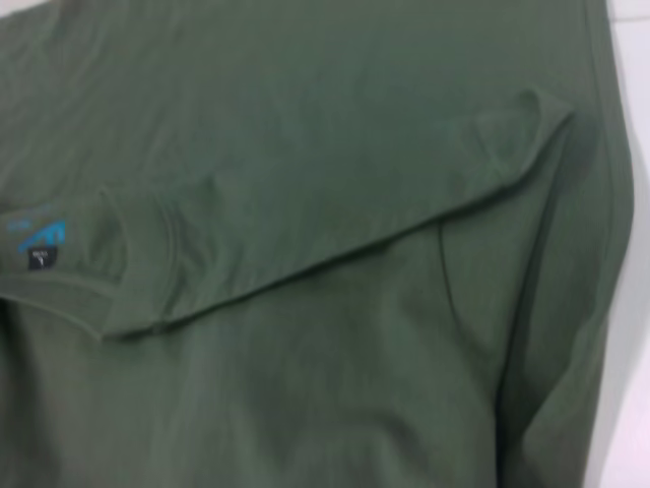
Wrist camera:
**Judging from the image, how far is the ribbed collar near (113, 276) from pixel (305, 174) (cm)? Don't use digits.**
eleven centimetres

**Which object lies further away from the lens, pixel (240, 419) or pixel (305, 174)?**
pixel (305, 174)

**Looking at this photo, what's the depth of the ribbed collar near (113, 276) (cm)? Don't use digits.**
thirty-two centimetres

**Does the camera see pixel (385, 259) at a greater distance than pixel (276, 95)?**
nope

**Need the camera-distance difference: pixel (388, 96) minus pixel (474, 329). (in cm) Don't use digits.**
nine centimetres

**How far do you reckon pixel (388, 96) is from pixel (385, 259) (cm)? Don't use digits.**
ten centimetres

